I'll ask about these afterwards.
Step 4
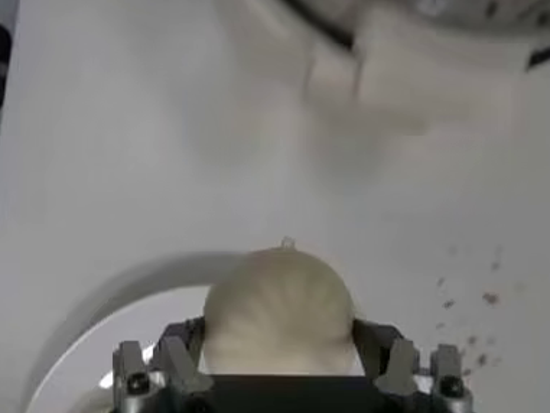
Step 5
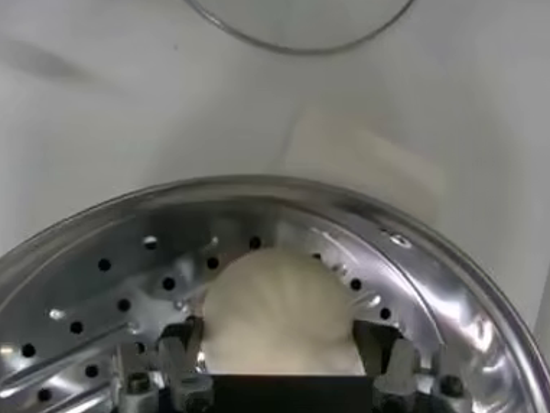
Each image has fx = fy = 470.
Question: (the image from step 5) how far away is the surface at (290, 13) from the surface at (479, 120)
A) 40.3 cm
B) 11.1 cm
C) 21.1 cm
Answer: C)

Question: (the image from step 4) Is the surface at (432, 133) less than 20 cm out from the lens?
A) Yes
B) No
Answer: B)

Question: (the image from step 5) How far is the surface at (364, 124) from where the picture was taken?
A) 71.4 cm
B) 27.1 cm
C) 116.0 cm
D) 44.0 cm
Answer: D)

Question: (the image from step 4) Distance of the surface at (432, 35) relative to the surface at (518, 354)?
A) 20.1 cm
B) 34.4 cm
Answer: B)

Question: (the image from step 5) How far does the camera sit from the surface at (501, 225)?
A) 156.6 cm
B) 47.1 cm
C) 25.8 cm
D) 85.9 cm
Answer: B)

